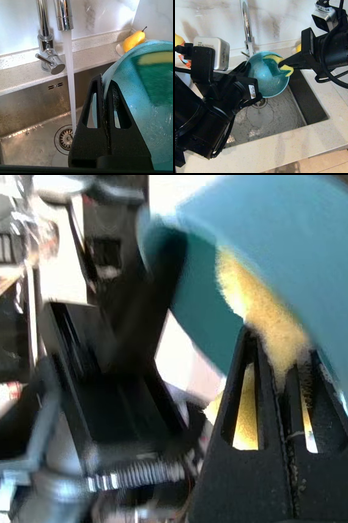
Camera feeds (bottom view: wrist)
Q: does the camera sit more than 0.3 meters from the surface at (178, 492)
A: Yes.
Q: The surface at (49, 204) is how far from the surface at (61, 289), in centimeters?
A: Looks like 22.4 centimeters.
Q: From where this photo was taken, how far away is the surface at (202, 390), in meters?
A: Maybe 0.624 meters.
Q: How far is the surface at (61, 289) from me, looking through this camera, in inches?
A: 44.9 inches or so.
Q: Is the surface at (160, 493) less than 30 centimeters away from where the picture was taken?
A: No.
